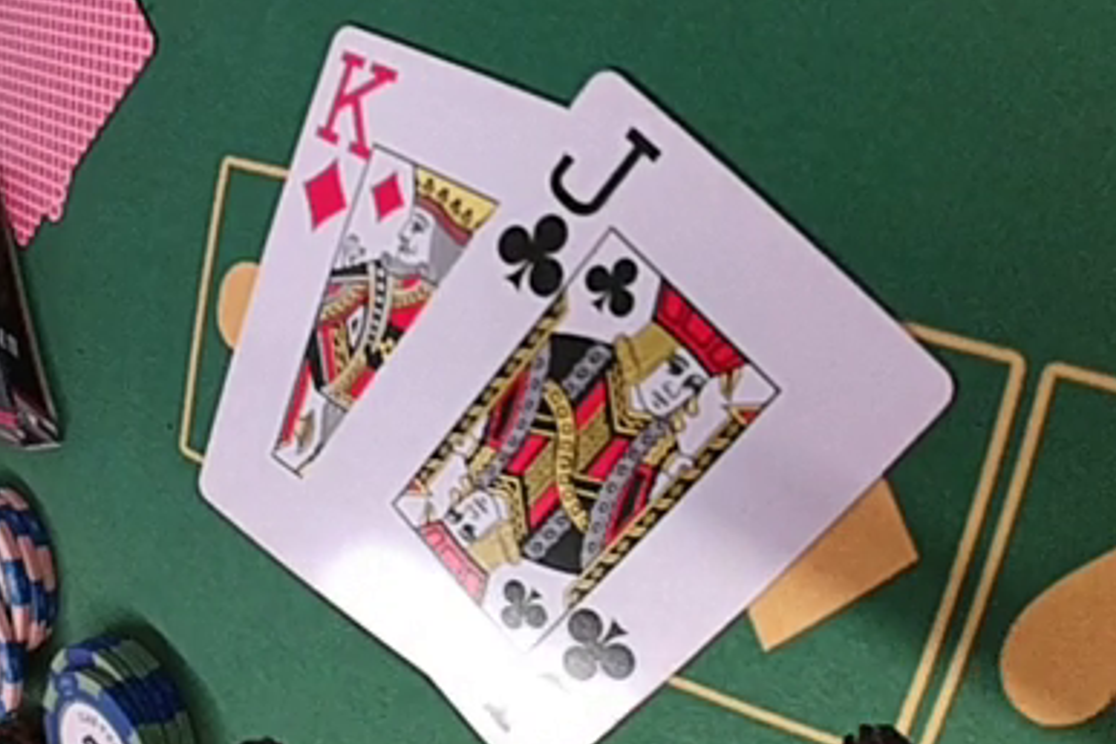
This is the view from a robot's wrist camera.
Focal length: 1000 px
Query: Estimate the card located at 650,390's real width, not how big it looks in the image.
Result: 6.2 cm
